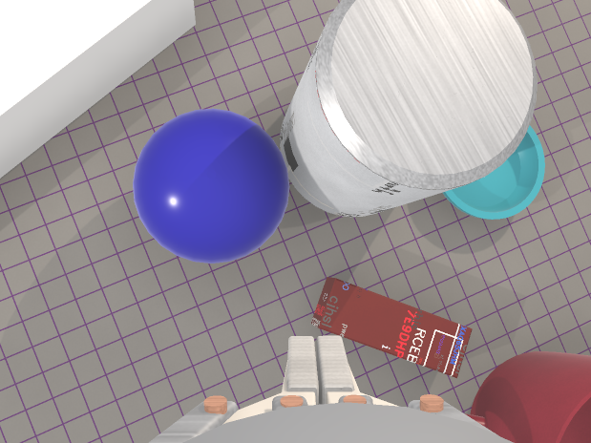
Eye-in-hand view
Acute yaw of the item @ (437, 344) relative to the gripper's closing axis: 21°
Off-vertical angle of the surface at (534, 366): 5°
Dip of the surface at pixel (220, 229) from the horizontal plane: 36°
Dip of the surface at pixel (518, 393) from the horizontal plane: 86°
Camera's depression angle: 81°
